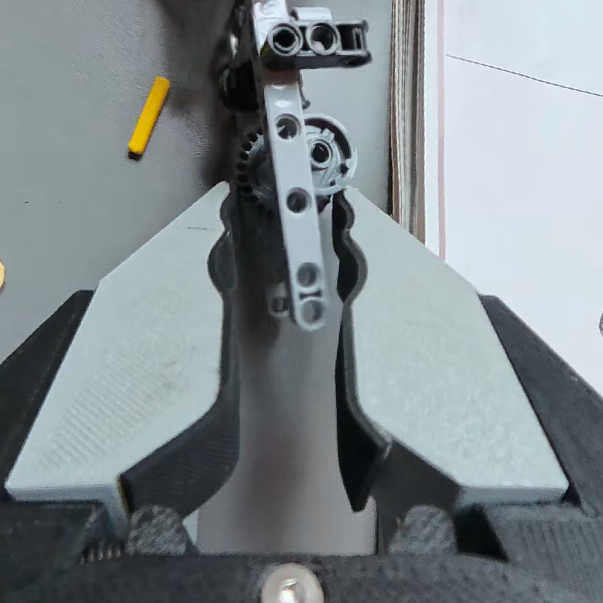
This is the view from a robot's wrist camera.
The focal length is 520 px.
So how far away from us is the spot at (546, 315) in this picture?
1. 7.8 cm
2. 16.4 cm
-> 2.
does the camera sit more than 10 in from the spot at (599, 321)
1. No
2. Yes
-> 1.
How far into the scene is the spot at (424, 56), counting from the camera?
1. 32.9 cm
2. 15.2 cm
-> 2.
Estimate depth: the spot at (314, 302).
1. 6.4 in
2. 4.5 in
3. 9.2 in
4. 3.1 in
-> 2.
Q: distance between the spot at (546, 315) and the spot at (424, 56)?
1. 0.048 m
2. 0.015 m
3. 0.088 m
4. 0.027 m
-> 3.
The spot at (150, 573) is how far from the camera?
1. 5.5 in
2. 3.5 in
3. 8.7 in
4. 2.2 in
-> 4.
